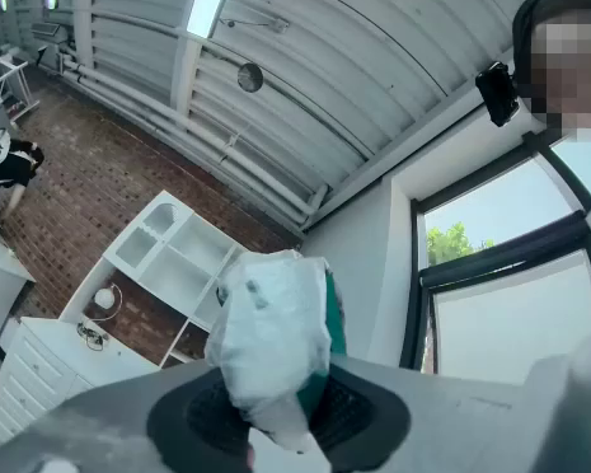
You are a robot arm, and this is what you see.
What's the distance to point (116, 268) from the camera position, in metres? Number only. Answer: 1.065
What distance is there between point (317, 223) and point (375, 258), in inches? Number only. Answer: 48.2
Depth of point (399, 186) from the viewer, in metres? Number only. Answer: 1.321
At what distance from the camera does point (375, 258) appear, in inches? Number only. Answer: 38.1
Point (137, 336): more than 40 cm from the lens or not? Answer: Yes
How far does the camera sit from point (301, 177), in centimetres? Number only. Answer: 194.8
